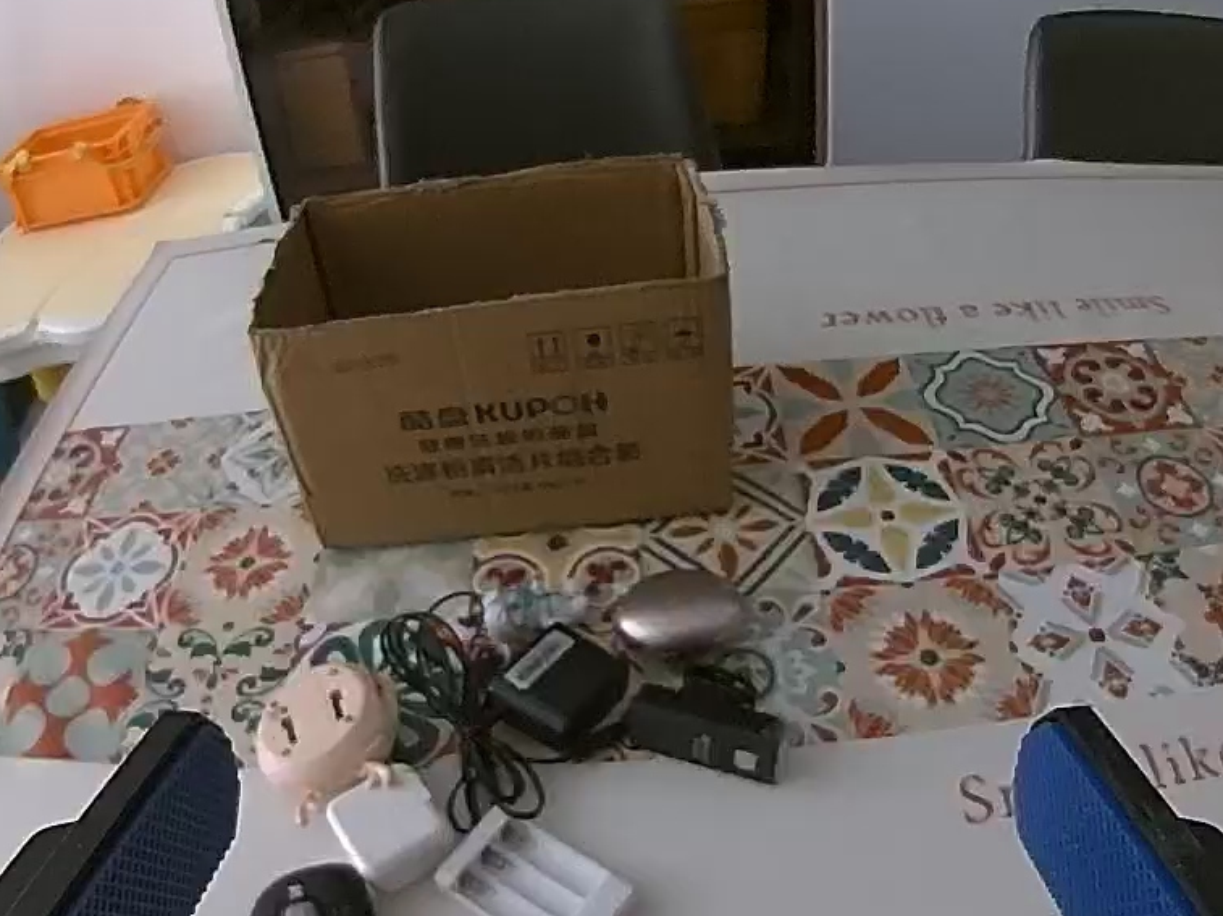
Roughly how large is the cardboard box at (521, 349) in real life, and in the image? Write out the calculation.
True size ≈ 22.5 cm
Endpoints: (261, 377), (729, 328)
Apparent size = sqrt((729 - 261)^2 + (377 - 328)^2) = 471 px
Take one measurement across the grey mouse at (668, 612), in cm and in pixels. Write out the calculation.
True size ≈ 6.6 cm
Endpoints: (611, 612), (750, 612)
Apparent size = 750 - 611 = 139 px
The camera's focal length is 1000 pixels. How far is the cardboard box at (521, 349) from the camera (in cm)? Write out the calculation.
Depth = focal length * true size / apparent size = 1000 * 22.5 / 471 = 47.8 cm
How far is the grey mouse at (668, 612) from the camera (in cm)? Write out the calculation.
Depth = focal length * true size / apparent size = 1000 * 6.6 / 139 = 47.5 cm
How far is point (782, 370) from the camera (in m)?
0.644
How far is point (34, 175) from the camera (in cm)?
150.8
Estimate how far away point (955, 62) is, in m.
1.223
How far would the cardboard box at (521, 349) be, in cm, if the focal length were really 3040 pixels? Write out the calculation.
Depth = focal length * true size / apparent size = 3040 * 22.5 / 471 = 145.2 cm
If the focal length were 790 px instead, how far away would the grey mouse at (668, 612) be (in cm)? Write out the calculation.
Depth = focal length * true size / apparent size = 790 * 6.6 / 139 = 37.5 cm
